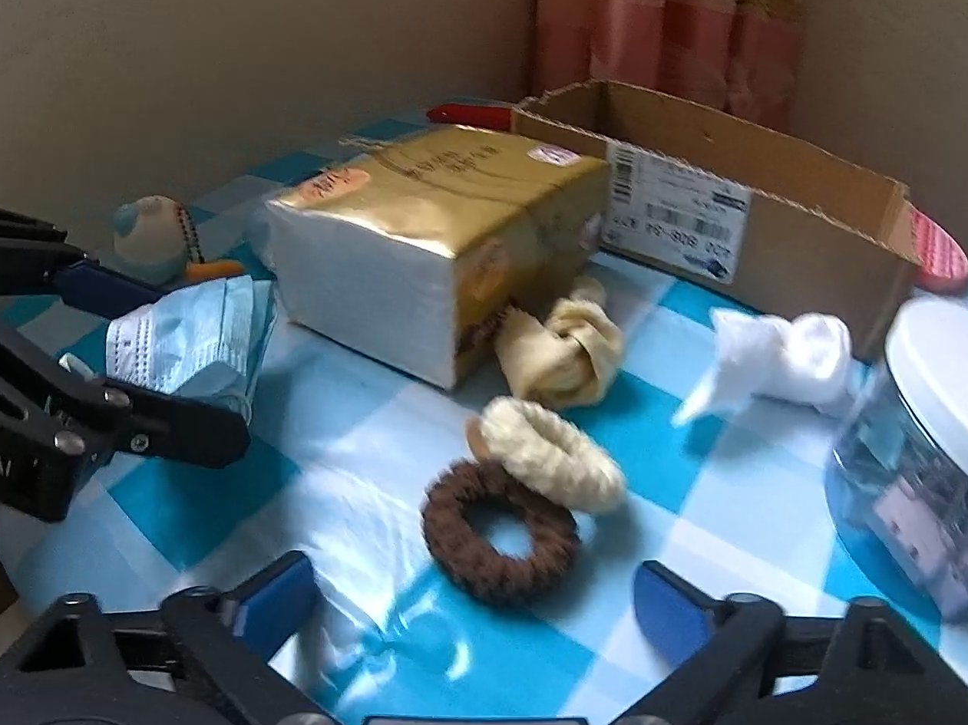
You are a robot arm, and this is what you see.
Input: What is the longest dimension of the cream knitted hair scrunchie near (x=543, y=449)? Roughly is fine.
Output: About 5 cm.
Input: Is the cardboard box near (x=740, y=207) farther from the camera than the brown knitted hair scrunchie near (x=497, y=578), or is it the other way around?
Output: The cardboard box.
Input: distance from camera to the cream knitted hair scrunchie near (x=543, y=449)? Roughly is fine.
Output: About 16 cm.
